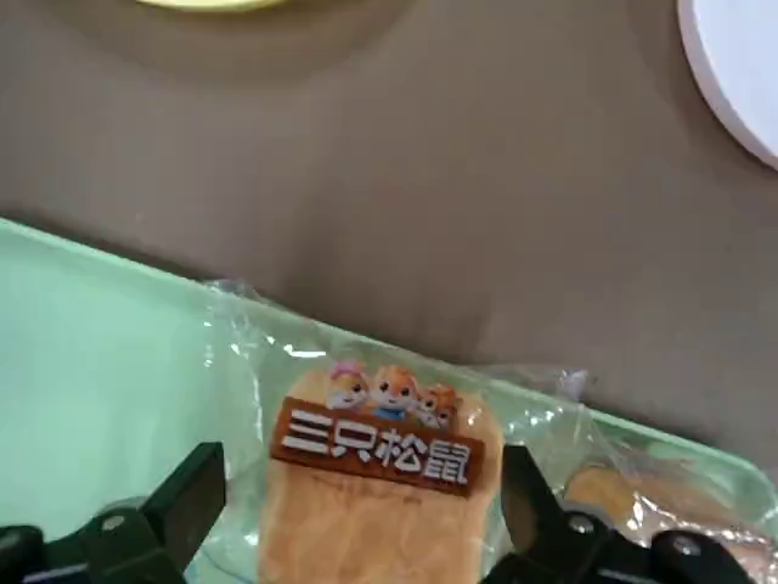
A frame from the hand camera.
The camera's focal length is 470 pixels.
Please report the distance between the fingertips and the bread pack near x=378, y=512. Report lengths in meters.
~0.019 m
